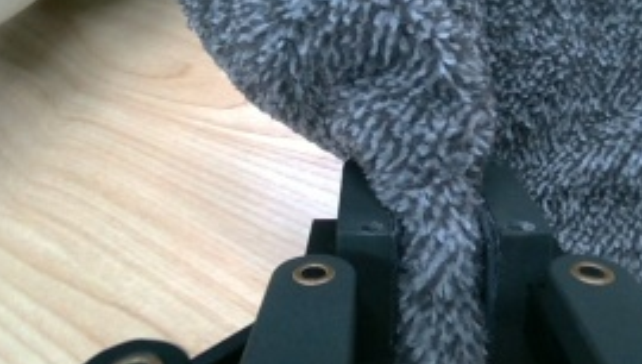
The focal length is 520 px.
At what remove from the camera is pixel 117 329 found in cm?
19.7

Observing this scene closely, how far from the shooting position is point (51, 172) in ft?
0.808

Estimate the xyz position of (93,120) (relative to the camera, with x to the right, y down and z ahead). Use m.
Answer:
(-0.105, -0.029, 0.253)

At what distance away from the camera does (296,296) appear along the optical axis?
0.225 ft

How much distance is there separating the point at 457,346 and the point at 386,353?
0.42 inches

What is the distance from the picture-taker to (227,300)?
18.7 cm

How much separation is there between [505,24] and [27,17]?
0.308 meters

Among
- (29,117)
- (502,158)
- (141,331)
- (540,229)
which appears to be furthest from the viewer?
(29,117)

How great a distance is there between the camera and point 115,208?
0.733 ft

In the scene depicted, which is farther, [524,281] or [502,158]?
[502,158]

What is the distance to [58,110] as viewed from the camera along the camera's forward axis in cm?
26.5

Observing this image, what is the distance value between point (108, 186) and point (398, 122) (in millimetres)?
183

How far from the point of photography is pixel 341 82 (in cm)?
8.1

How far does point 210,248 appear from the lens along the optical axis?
19.9 centimetres

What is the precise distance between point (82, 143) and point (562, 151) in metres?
0.218

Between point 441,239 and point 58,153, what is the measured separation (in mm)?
222

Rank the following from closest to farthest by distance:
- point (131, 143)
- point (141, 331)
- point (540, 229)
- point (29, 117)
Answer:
point (540, 229)
point (141, 331)
point (131, 143)
point (29, 117)

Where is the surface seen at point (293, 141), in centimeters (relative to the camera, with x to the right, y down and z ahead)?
(-1.0, -1.6, 20.8)

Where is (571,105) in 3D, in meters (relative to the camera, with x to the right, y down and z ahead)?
(0.047, -0.014, 0.092)

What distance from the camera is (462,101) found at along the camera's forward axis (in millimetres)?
77

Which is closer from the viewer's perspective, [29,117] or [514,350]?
[514,350]

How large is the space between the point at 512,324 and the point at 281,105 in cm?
5.0
